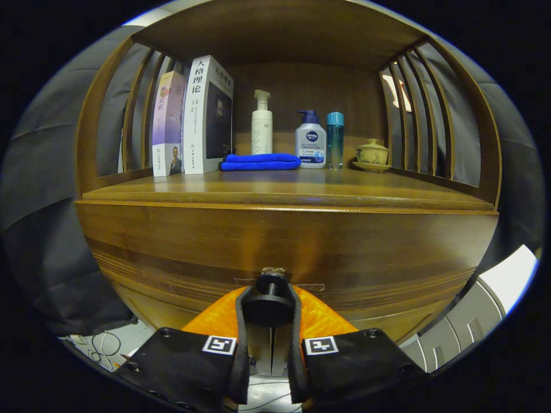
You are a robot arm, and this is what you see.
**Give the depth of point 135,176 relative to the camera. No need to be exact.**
roughly 10 in

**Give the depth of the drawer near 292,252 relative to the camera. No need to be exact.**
roughly 5 in

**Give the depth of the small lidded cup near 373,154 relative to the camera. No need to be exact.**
roughly 13 in

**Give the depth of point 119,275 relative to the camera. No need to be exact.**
roughly 7 in

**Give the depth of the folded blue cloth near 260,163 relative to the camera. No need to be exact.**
roughly 12 in

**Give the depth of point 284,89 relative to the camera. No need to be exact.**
roughly 15 in

